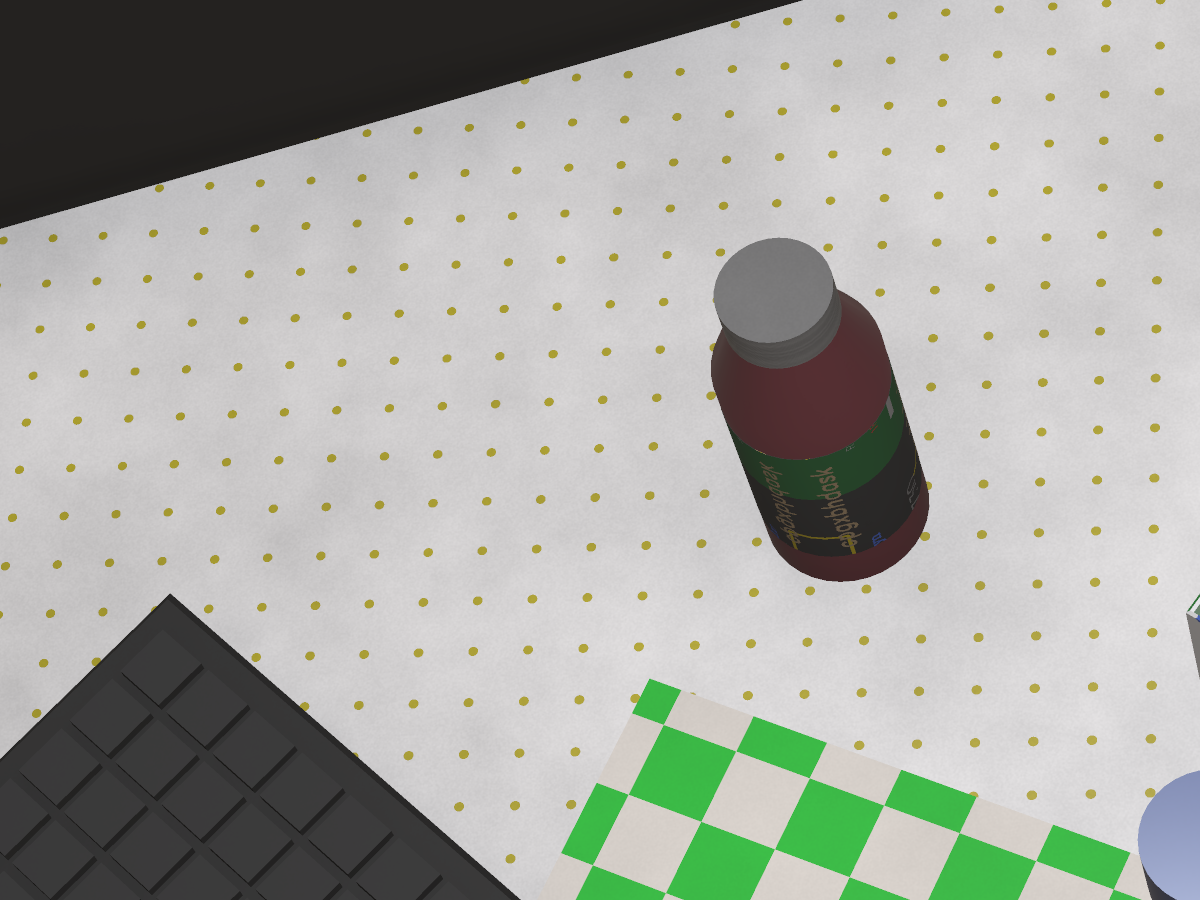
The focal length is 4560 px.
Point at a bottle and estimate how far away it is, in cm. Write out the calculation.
Position in the image: (815, 414)
Opposite edges: (732, 438), (895, 379)
Apparent span = √((895 - 732)² + (438 - 379)²) = 173 px
Physical span ≈ 4.4 cm
Depth = focal length × physical span / apparent span = 4560 × 4.4 / 173 = 116.0 cm
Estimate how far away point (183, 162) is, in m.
1.307
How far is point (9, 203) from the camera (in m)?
1.302
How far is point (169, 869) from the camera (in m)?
1.194
